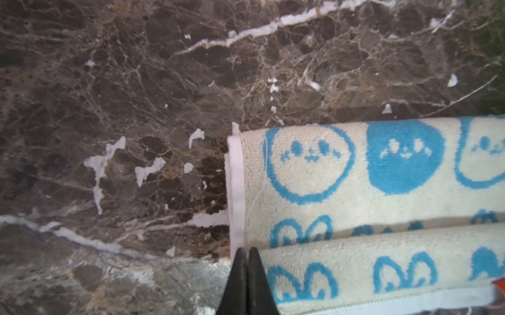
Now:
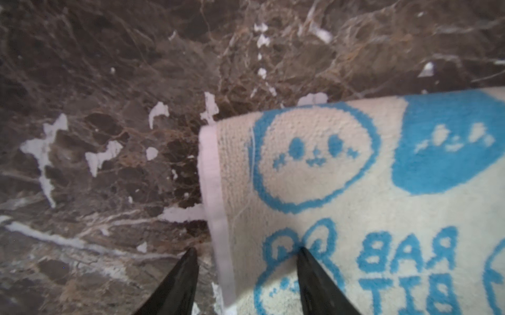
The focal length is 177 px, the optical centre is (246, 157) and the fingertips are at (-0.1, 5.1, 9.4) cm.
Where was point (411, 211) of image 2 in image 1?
[386, 208]
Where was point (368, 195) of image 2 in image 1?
[354, 194]
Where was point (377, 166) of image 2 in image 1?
[356, 166]
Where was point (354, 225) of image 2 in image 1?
[346, 221]
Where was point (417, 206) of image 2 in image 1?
[390, 204]
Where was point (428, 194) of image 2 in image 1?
[397, 194]
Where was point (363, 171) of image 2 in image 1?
[347, 170]
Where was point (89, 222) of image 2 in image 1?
[128, 227]
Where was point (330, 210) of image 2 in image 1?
[328, 207]
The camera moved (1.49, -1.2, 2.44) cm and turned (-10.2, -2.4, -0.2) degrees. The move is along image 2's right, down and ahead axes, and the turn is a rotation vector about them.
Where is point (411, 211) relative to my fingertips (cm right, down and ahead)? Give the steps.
Match in image 1: (386, 208)
Lens distortion: small
With the camera's turn undone = (386, 208) rotated by (10.2, 2.4, 0.2) degrees = (393, 177)
Shift in y = 177 − 211 = -34 px
Pixels from centre = 177 − 157 = 20 px
Depth = (focal length × move down − pixels from centre × move ahead) / shift = (177 × (-1.2) − 20 × 2.44) / (-34) = (-212.4 − 48.8) / (-34) = -261.2 / (-34) = 7.7 cm
Right of the camera = (x − centre x) × depth / focal length = (411 − 246) × 7.7 / 177 = 7.2 cm
Down from the camera = (y − centre y) × depth / focal length = (211 − 157) × 7.7 / 177 = 2.3 cm
From the fingertips = (right, down, depth) − fingertips = (7.2, 2.3, 7.7) − (-0.1, 5.1, 9.4) = (7.3, -2.8, -1.7) cm
Between the fingers? no
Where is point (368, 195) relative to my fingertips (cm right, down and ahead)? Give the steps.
Match in image 1: (354, 194)
Lens distortion: small
With the camera's turn undone = (354, 194) rotated by (10.2, 2.4, 0.2) degrees = (362, 163)
Shift in y = 163 − 195 = -32 px
Pixels from centre = 163 − 157 = 6 px
Depth = (focal length × move down − pixels from centre × move ahead) / shift = (177 × (-1.2) − 6 × 2.44) / (-32) = (-212.4 − 14.64) / (-32) = -227.04 / (-32) = 7.1 cm
Right of the camera = (x − centre x) × depth / focal length = (368 − 246) × 7.1 / 177 = 4.9 cm
Down from the camera = (y − centre y) × depth / focal length = (195 − 157) × 7.1 / 177 = 1.5 cm
From the fingertips = (right, down, depth) − fingertips = (4.9, 1.5, 7.1) − (-0.1, 5.1, 9.4) = (5.0, -3.6, -2.3) cm
Between the fingers? no
